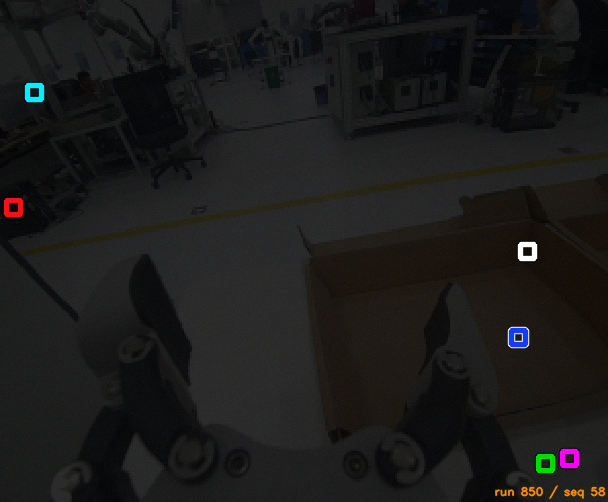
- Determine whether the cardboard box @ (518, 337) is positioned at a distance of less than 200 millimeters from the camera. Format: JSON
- {"result": false}
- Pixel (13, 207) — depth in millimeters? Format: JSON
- {"result_mm": 2416}
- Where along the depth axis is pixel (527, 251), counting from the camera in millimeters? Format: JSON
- {"result_mm": 390}
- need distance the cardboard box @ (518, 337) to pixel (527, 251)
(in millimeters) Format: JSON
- {"result_mm": 145}
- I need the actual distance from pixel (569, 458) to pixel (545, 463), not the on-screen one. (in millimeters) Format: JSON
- {"result_mm": 21}
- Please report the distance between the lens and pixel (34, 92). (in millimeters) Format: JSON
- {"result_mm": 3064}
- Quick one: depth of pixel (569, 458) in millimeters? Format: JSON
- {"result_mm": 211}
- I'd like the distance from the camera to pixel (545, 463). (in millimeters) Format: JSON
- {"result_mm": 213}
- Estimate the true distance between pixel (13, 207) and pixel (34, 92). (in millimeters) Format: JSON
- {"result_mm": 1655}
